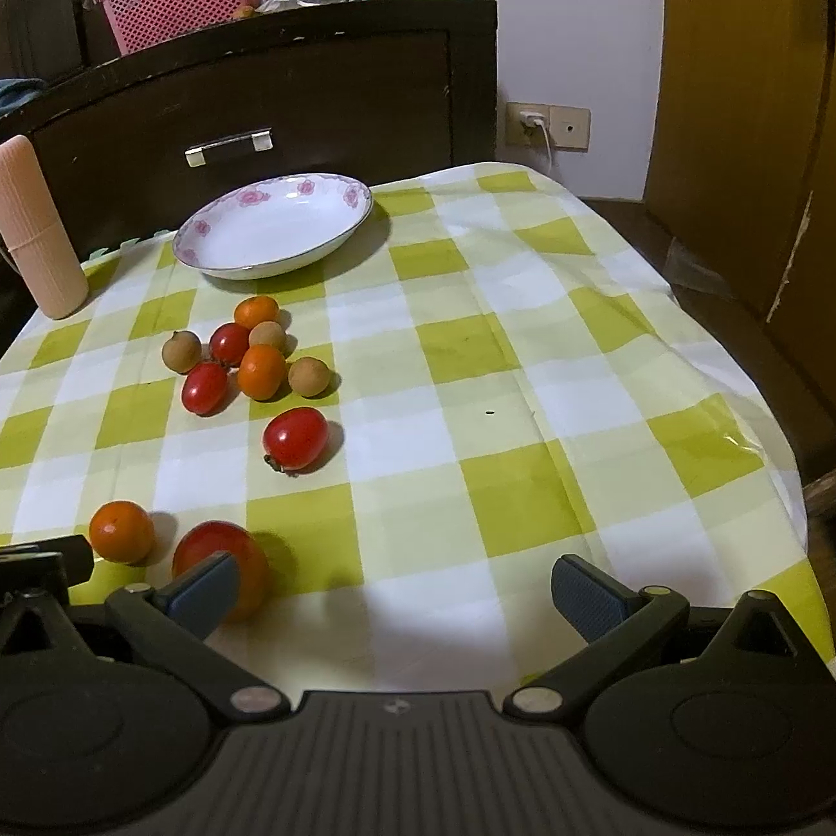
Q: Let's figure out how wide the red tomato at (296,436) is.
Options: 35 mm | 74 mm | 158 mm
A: 35 mm
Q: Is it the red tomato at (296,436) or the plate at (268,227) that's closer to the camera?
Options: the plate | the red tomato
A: the red tomato
